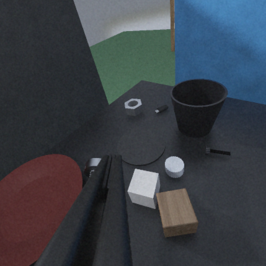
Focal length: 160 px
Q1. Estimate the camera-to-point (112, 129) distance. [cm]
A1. 33.9

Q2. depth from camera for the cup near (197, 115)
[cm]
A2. 23.6

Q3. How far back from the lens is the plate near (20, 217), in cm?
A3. 23.3

